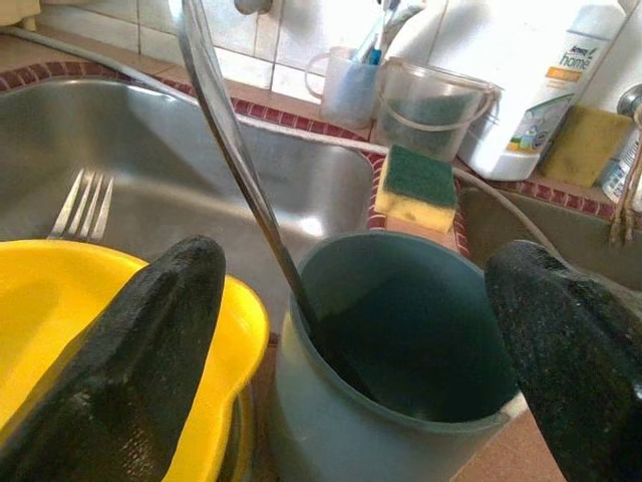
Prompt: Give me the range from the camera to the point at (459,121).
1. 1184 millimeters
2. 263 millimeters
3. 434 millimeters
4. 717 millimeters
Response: 3

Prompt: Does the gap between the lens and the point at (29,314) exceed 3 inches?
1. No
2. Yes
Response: 2

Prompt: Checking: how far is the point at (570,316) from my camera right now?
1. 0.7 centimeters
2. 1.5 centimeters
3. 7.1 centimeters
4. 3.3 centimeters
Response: 3

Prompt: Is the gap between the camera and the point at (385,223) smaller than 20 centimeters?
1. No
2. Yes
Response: 1

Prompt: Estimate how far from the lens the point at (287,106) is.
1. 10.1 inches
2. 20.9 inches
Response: 2

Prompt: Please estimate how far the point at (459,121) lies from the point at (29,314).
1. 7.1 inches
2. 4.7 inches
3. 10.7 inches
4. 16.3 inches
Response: 4

